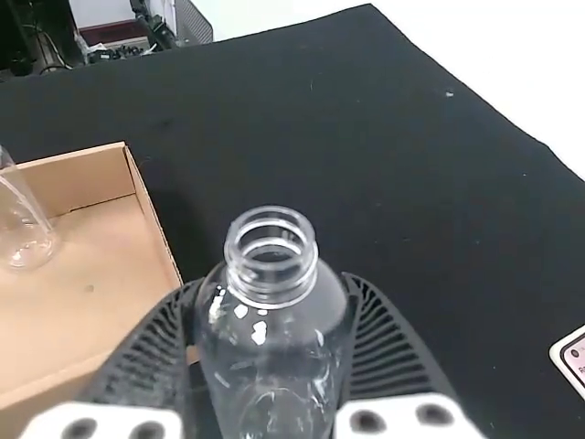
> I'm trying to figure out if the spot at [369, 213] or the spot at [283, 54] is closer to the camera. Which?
the spot at [369, 213]
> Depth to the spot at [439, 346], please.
267 mm
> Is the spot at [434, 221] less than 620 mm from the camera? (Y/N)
Y
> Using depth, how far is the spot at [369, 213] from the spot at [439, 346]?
103 mm
